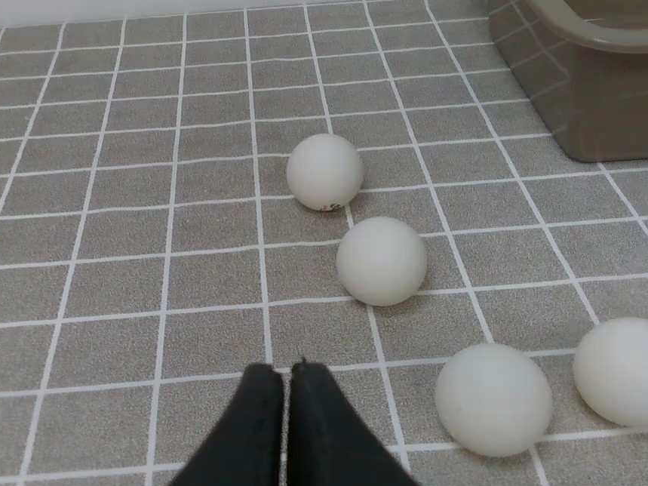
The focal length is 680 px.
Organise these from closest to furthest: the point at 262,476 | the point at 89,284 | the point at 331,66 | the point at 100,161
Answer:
1. the point at 262,476
2. the point at 89,284
3. the point at 100,161
4. the point at 331,66

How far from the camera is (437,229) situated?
0.356 metres

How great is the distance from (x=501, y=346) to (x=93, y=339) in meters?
0.173

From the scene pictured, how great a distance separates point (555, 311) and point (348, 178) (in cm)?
11.7

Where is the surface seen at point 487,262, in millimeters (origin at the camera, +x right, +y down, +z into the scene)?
(79, 10, 339)

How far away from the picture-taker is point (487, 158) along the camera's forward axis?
0.402m

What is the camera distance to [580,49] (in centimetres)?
33.6

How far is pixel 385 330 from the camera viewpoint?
0.306m

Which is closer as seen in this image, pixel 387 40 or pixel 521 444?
pixel 521 444

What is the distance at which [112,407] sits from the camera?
10.74 inches

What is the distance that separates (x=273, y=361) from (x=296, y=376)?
0.607 ft

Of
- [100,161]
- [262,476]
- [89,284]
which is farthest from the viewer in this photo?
[100,161]

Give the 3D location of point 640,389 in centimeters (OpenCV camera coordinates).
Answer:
(11.1, 5.1, 25.0)

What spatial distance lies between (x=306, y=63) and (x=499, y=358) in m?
0.298

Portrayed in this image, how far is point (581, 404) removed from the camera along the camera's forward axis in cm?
28.0

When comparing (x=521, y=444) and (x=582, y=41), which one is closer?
(x=521, y=444)

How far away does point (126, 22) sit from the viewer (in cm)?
53.4

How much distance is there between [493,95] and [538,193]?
10.1 centimetres

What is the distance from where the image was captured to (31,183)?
1.251 ft

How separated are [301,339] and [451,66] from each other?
0.863ft

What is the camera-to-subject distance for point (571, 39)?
1.065ft

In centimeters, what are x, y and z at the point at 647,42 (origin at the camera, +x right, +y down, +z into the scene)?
(14.5, -9.0, 32.0)

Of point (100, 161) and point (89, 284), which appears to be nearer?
point (89, 284)
